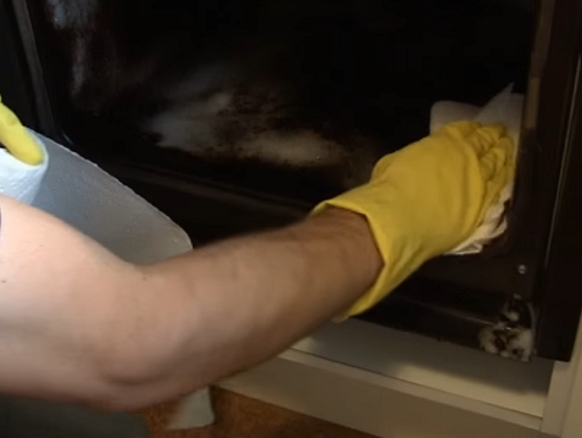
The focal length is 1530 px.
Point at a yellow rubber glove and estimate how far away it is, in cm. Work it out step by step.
Position in the image: (429, 199)
Edge pixels: (346, 312), (503, 128)
Span in pixels = sqrt((503 - 346)**2 + (312 - 128)**2) = 242 px
Physical span ~ 19.0 cm
Distance from the camera = focal length * physical span / span in pixels = 1530 * 19.0 / 242 = 120.1 cm
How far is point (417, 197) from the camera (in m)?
1.181
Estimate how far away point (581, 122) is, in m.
1.126
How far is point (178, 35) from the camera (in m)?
1.540
